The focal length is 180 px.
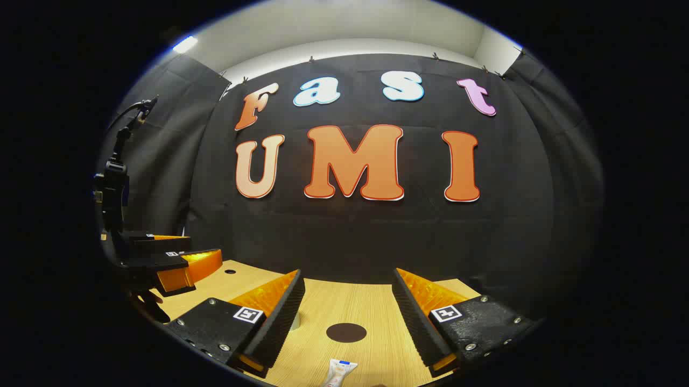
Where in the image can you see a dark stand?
[113,182]

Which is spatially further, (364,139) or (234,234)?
(234,234)

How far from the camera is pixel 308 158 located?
667mm

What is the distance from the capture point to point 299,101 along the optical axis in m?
0.687

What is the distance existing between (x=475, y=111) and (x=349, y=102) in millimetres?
605

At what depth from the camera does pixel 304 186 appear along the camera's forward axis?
67.2cm

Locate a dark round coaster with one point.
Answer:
[345,332]

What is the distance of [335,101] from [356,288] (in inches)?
35.84

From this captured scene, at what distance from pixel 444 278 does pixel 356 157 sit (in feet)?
2.288

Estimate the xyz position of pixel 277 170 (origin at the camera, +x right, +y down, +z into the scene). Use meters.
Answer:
(-0.296, -0.138, 0.692)

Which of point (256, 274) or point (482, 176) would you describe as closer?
point (482, 176)

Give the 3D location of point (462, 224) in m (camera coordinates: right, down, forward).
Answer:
(0.469, 0.122, 0.566)

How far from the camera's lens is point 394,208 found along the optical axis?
614mm

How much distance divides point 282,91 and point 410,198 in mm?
874

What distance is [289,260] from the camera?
0.695 metres

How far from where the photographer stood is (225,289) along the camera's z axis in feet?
1.502

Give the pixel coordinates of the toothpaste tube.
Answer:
(338,373)

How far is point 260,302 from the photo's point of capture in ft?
0.256

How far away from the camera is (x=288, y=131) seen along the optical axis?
68.4 centimetres

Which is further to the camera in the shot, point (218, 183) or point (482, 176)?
point (218, 183)
